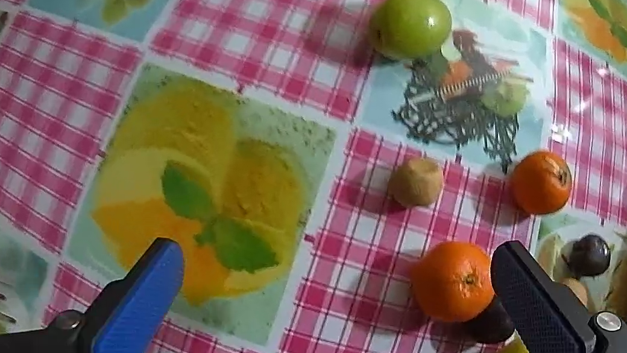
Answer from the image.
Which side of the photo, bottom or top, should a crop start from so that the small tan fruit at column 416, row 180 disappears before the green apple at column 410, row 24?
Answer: bottom
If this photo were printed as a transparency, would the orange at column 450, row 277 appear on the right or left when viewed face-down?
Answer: left
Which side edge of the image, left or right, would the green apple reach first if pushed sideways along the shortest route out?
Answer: right
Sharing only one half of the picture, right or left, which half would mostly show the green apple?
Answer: right
